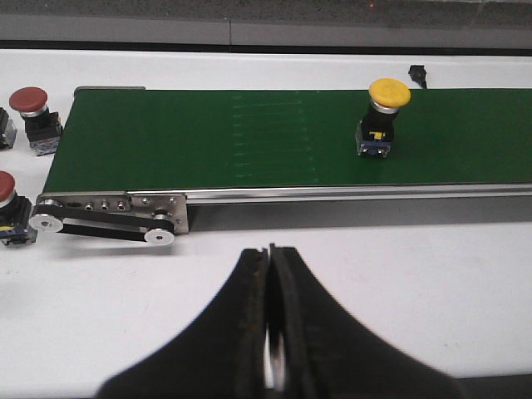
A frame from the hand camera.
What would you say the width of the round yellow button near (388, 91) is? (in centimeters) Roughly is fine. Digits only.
4
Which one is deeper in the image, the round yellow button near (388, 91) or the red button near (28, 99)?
red button
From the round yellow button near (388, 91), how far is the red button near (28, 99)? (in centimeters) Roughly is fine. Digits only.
37
